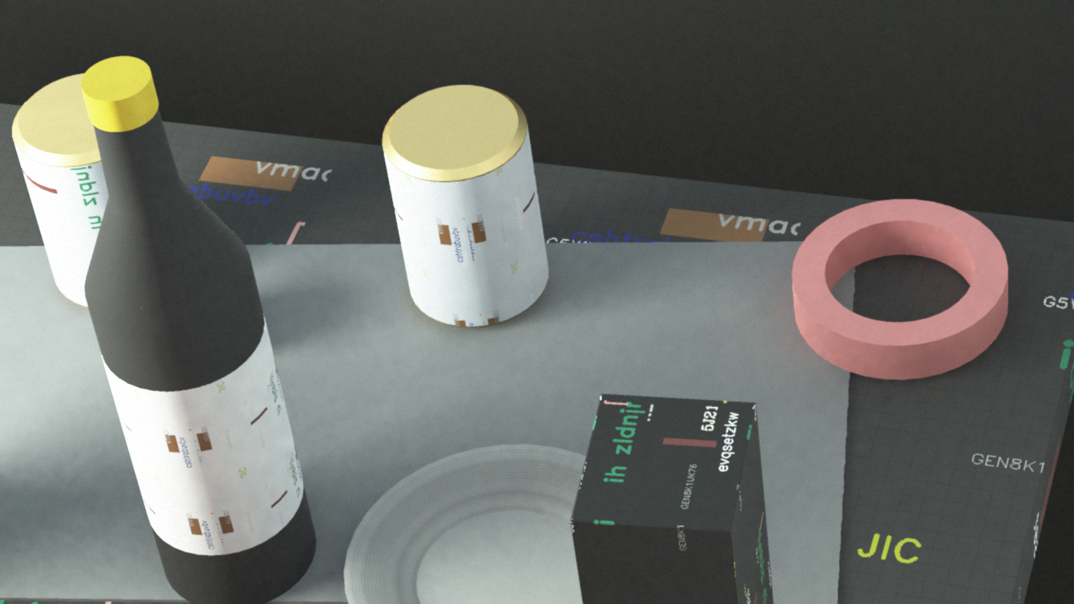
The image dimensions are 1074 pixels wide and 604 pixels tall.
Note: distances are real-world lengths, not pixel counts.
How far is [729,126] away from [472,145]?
0.485 m

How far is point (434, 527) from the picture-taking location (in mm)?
1510

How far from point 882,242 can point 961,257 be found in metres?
0.044

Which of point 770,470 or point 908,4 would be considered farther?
point 908,4

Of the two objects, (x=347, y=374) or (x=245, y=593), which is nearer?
(x=245, y=593)

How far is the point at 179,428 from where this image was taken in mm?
1408

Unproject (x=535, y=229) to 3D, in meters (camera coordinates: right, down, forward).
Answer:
(-0.001, -0.037, 1.598)

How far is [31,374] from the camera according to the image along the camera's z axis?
5.350ft

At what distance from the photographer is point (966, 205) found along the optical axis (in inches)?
78.81

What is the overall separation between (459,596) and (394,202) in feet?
0.731

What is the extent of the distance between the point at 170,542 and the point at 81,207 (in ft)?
0.717

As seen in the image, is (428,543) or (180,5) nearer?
(428,543)

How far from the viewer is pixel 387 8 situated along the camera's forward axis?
2027 millimetres

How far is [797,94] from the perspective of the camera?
6.487ft

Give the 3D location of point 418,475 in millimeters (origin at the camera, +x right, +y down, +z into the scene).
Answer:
(-58, 85, 1524)

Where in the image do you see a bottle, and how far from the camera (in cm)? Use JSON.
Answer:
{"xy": [190, 363], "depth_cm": 138.2}

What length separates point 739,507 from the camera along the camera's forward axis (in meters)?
1.251

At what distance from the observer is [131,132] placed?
4.329ft
